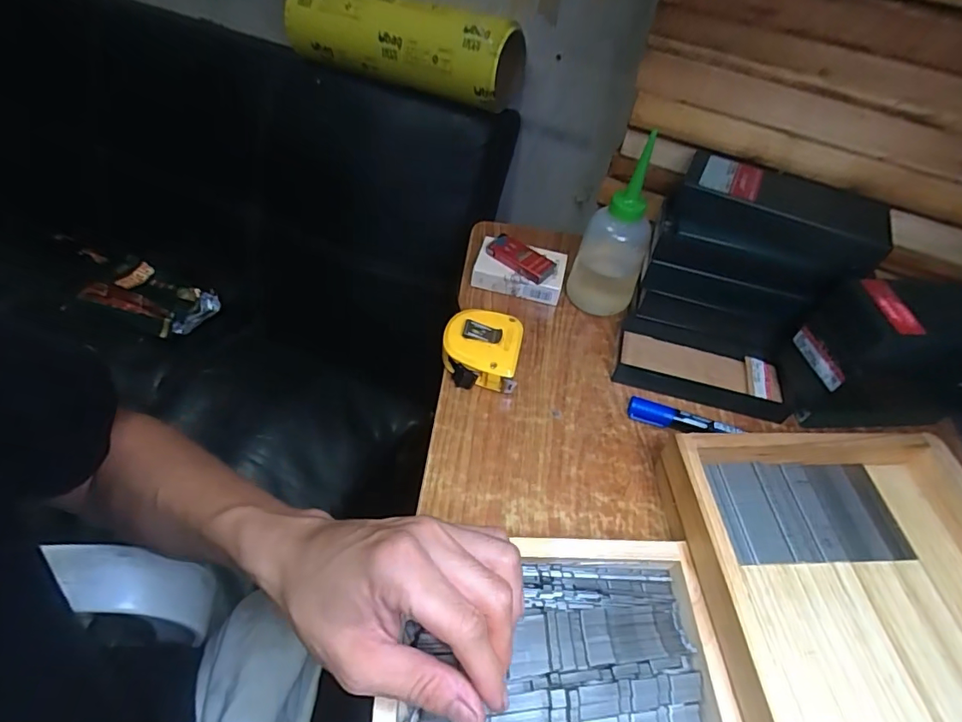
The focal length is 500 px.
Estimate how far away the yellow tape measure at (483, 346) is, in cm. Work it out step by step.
Opposite edges: (483, 309), (484, 388)
True span ≈ 6.9 cm
Span in the image = √((484 − 483)² + (388 − 309)²) = 79 px
Depth = focal length × true span ÷ span in the image = 500 × 6.9 ÷ 79 = 43.7 cm
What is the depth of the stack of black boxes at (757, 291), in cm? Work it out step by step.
Opposite edges: (789, 174), (721, 409)
True span ≈ 20.3 cm
Span in the image = √((789 − 721)² + (409 − 174)²) = 245 px
Depth = focal length × true span ÷ span in the image = 500 × 20.3 ÷ 245 = 41.4 cm
